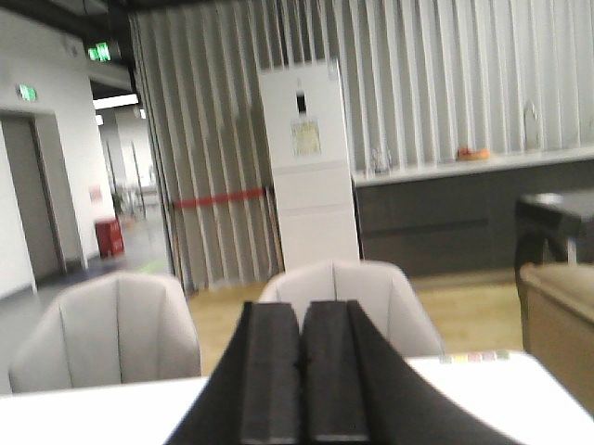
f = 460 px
Point (467, 360) appears at a camera distance of 3ft.
Point (115, 295) appears at a camera distance of 4ft.
Point (406, 330) appears at a camera distance of 4ft.
Point (552, 273) appears at a camera distance of 6ft.
